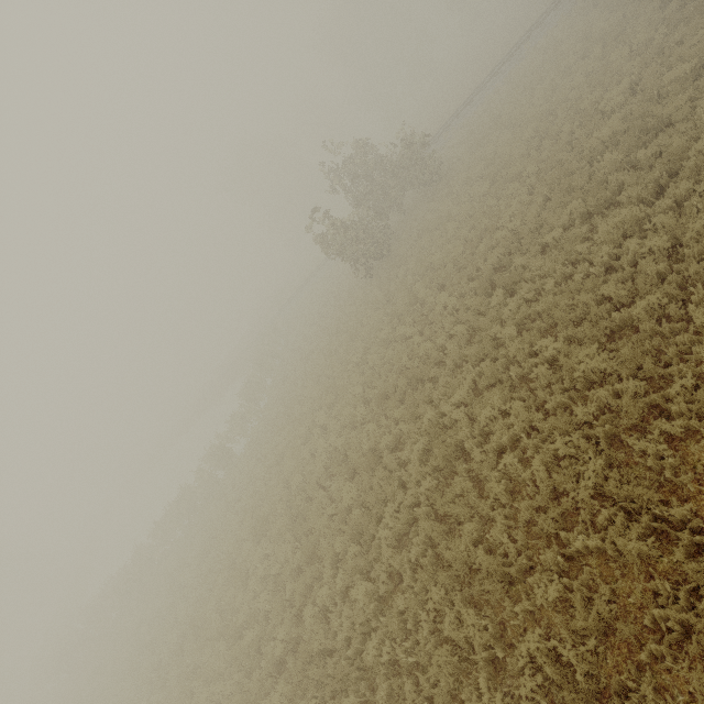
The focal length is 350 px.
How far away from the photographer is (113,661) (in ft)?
64.4

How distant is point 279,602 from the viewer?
11.0 m

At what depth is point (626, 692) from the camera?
4.81 metres

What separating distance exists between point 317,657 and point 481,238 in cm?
1560

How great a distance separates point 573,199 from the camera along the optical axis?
38.1 feet

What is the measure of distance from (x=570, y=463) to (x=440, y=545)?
131 inches

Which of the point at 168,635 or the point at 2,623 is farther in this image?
the point at 2,623

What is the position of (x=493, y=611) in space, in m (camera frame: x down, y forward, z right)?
(4.90, 6.65, 2.67)

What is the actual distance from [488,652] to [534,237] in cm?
1133

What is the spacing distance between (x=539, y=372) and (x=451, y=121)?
1132 inches

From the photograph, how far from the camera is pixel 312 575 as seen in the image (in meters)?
10.8

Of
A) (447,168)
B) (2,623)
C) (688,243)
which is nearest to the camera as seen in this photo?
(688,243)

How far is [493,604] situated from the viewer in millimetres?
6695

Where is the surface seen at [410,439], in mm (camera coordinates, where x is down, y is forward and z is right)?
(2698, 10859, 1816)

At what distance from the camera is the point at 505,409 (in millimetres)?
9125

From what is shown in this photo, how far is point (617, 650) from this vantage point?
16.7 feet

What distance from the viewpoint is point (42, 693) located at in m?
27.1

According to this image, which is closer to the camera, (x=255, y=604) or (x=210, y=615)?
(x=255, y=604)

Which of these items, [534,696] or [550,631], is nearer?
[534,696]

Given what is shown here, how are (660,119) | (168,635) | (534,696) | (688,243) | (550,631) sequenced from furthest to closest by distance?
(168,635) → (660,119) → (688,243) → (550,631) → (534,696)
